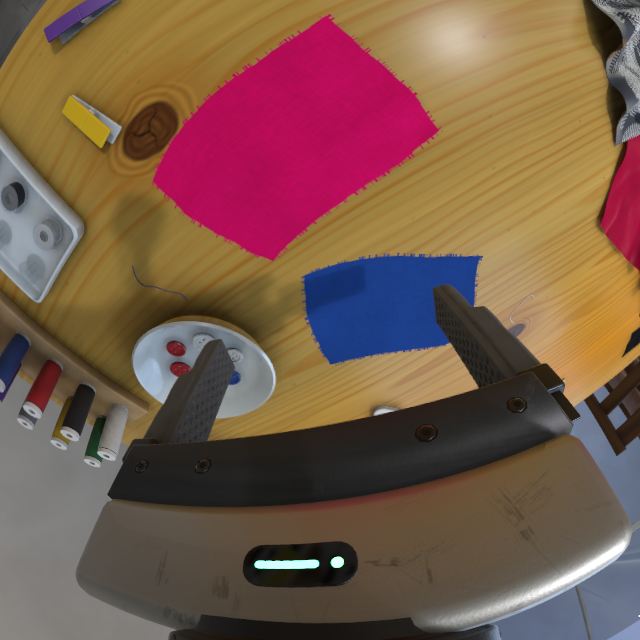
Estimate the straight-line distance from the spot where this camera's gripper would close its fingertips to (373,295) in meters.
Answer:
0.079

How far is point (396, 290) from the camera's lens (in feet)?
0.718

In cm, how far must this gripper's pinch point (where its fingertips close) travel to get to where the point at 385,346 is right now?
11.9

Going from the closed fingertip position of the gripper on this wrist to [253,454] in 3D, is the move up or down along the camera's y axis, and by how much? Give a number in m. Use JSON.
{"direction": "down", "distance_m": 0.025}

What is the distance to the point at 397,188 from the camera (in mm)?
170

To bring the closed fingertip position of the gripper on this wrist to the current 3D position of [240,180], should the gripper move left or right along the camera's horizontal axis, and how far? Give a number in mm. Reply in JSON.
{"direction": "left", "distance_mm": 49}

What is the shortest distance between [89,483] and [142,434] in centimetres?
60.5

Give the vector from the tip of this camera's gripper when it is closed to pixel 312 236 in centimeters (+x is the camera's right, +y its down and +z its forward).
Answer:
(-0.9, -5.8, 3.3)

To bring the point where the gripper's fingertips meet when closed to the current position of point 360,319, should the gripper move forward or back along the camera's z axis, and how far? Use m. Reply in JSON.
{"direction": "forward", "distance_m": 0.081}

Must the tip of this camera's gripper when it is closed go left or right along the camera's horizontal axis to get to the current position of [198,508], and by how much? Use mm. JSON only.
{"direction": "left", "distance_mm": 29}

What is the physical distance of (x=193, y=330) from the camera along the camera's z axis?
21.7cm

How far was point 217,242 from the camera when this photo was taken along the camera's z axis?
18.0 centimetres

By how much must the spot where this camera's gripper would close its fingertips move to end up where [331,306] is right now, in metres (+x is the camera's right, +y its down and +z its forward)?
(0.004, -0.015, 0.068)

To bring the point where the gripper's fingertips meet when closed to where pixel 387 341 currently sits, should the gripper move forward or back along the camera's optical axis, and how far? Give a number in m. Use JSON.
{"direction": "forward", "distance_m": 0.102}

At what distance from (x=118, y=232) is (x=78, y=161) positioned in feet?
0.185

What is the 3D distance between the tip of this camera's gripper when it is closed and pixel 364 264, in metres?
0.071

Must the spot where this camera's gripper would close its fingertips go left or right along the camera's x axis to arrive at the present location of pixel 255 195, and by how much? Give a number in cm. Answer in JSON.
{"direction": "left", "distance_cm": 4.1}

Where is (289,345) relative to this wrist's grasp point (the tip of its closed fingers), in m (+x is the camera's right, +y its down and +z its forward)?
(-0.029, 0.016, 0.092)

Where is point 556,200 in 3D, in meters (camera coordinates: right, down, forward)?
(0.192, -0.097, 0.179)

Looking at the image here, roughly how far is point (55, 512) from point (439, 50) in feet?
3.445
